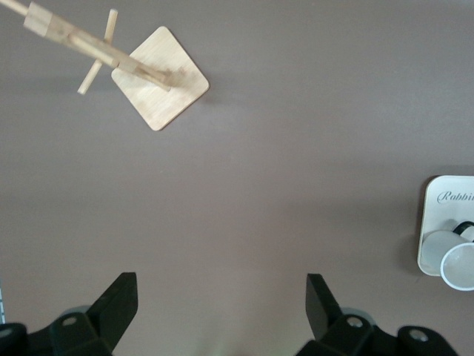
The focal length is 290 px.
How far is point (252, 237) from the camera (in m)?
0.66
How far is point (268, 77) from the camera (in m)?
0.60
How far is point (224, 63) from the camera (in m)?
0.60
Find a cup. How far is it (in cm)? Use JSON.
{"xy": [446, 251], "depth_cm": 53.8}
